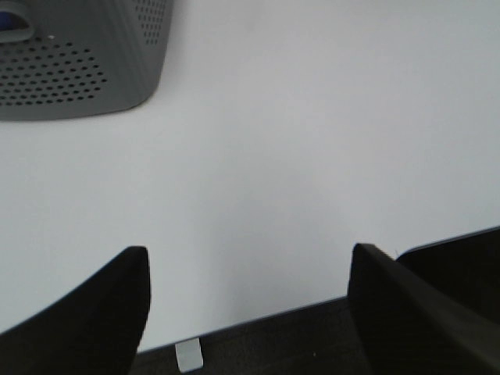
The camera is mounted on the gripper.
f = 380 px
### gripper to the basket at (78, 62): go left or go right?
Left.

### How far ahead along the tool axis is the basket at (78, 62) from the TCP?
26.0 centimetres.

